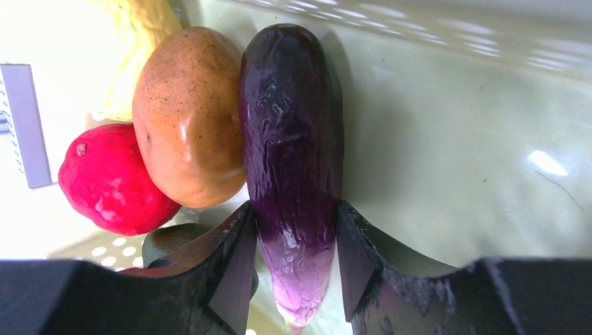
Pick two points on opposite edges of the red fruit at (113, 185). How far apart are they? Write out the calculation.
Actual size: about 6.8 cm
Edges: (83, 133), (142, 233)
Size in pixels = sqrt((142 - 83)^2 + (233 - 133)^2) = 116 px
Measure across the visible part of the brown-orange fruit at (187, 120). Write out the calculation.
Actual size: about 8.3 cm
Edges: (184, 28), (191, 208)
Size in pixels = sqrt((191 - 184)^2 + (208 - 28)^2) = 180 px
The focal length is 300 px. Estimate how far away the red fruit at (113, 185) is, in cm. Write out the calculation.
Distance from the camera = focal length * actual size / size in pixels = 300 * 6.8 / 116 = 17.6 cm
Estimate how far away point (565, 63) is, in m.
0.092
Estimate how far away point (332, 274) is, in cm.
16.8
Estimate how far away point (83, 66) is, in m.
0.152
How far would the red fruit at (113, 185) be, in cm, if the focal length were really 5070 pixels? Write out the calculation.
Distance from the camera = focal length * actual size / size in pixels = 5070 * 6.8 / 116 = 297.2 cm
